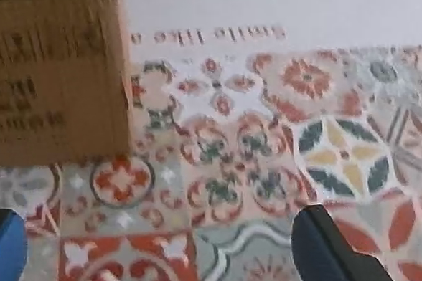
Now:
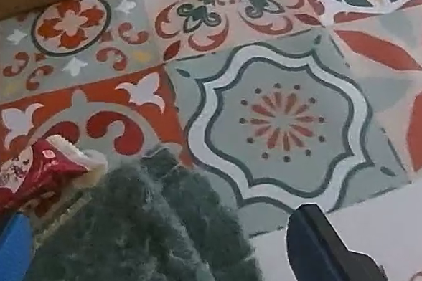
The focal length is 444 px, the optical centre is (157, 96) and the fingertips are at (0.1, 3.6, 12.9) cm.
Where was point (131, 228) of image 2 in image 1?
out of view
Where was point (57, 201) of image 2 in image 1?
out of view
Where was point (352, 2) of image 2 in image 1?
[339, 192]
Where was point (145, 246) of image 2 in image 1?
out of view
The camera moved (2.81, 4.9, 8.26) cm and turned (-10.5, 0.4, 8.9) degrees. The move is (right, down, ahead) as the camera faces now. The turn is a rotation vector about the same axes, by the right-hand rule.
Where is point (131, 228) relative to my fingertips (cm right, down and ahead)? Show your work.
In image 1: out of view, so can't triangulate
Estimated depth: about 14.6 cm
Right of the camera: about -0.9 cm
Down from the camera: about 4.5 cm
From the fingertips = (right, down, depth) - fingertips = (-0.9, 4.5, 14.6) - (0.1, 3.6, 12.9) = (-1.0, 0.9, 1.7) cm
Between the fingers? maybe
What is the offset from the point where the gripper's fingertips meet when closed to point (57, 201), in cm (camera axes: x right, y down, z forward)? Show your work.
In image 1: out of view, so can't triangulate
Estimated depth: about 18.9 cm
Right of the camera: about -4.4 cm
Down from the camera: about 4.6 cm
From the fingertips = (right, down, depth) - fingertips = (-4.4, 4.6, 18.9) - (0.1, 3.6, 12.9) = (-4.5, 1.0, 6.0) cm
Between the fingers? no
